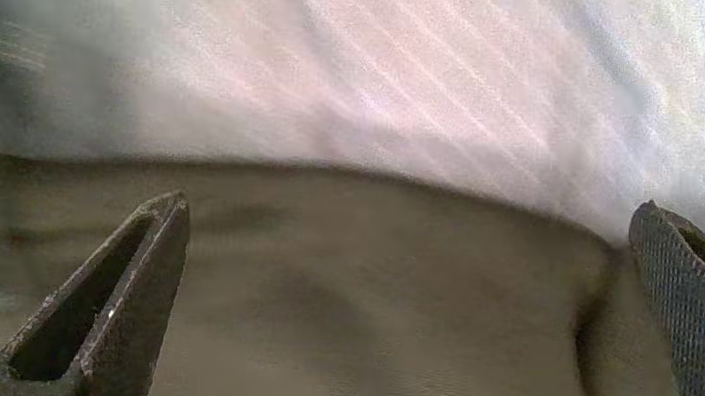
Please tell me the depth of pixel (376,157) as seen from the camera. In millimeters, please. A rough figure will do. Spell it out. Answer: one hundred fifty millimetres
What's the depth of pixel (571,321) in this frame (millimeters)? A rough figure will do. Spell it out. Answer: one hundred forty millimetres
Find the real distance, not the image one, between pixel (300,227) and pixel (376,157). In millimeters, please. A rough figure will do. Spell it out. Answer: twenty-seven millimetres
For this image, determine the depth of pixel (606,149). In millimeters, please. A rough figure will do. Spell it out. Answer: one hundred forty millimetres
distance from pixel (606,149) to pixel (293,346) (millimeters)? A rough figure will do. Spell it out. Answer: ninety-five millimetres
Say how far pixel (181,133) is from pixel (571,321). In millimeters, please. A rough figure will do. Spell it out. Answer: one hundred thirteen millimetres
